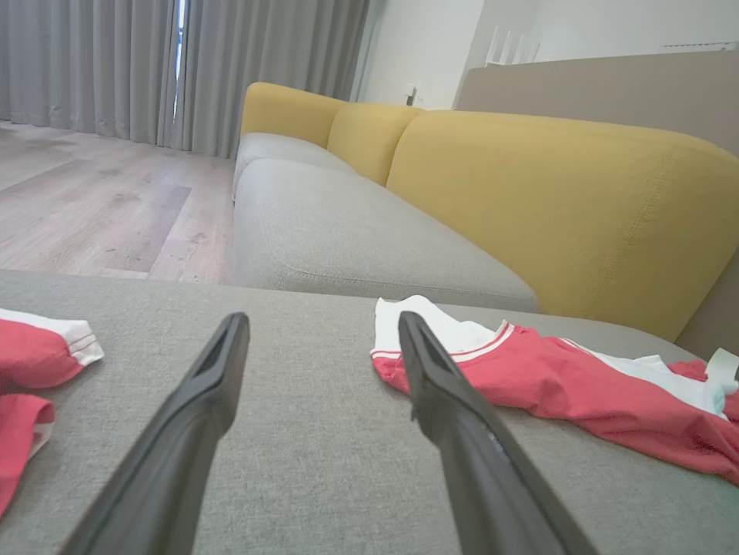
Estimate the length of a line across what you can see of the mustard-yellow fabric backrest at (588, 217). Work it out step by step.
True span ~ 110.5 cm
Edges: (389, 174), (734, 249)
Span in pixels = sqrt((734 - 389)**2 + (249 - 174)**2) = 353 px
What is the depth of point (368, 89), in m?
2.943
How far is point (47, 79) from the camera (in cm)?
289.9
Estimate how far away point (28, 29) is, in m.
2.728
